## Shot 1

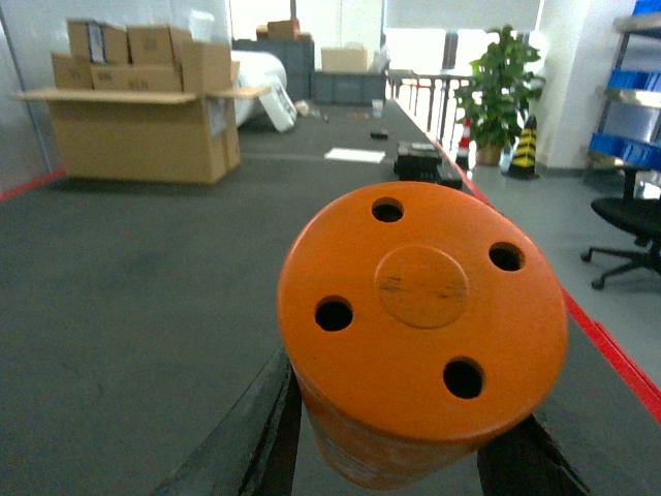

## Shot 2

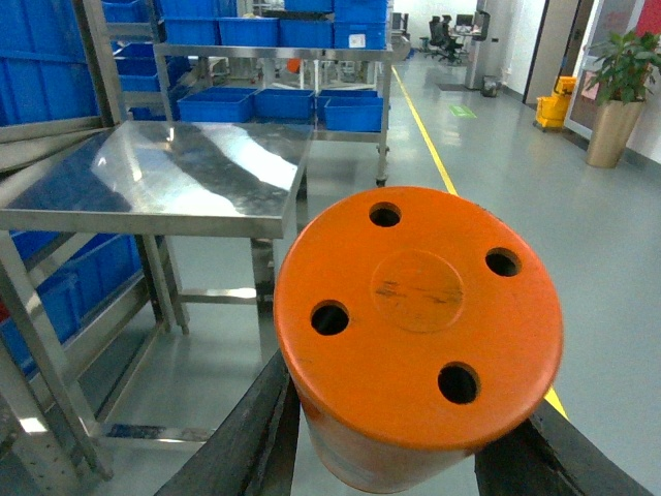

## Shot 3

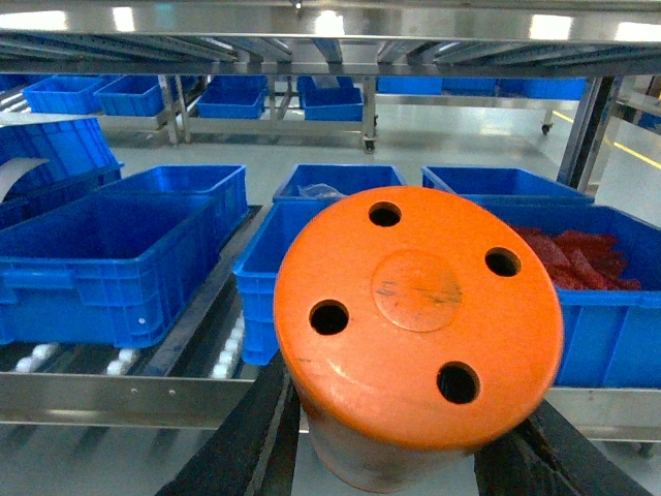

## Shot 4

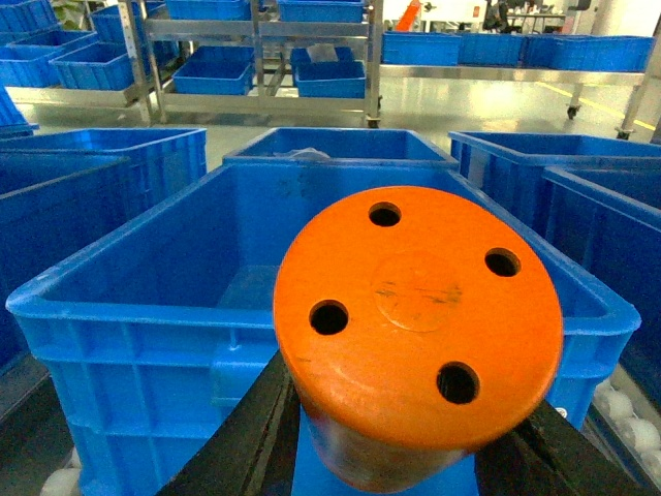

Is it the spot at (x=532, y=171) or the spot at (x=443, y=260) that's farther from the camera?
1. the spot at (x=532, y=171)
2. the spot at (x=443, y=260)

1

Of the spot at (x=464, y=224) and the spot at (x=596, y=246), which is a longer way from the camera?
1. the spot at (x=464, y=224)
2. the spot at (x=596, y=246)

2

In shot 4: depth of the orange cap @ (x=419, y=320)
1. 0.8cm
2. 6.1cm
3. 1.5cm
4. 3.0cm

2

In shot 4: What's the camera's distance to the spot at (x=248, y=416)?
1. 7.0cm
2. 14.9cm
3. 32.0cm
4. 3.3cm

1

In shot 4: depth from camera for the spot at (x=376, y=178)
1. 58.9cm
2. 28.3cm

1

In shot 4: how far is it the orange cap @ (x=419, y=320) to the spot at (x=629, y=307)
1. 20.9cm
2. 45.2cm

1

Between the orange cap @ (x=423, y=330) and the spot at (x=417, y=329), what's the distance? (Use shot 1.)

0.1cm

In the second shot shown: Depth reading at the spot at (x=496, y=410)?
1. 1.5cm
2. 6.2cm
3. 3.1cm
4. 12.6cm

2

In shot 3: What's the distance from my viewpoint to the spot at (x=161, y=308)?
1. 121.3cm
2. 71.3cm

2

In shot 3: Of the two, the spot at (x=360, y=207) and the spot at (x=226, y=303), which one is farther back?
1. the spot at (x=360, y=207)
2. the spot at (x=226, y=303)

2

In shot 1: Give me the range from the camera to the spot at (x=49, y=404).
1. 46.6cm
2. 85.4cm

1

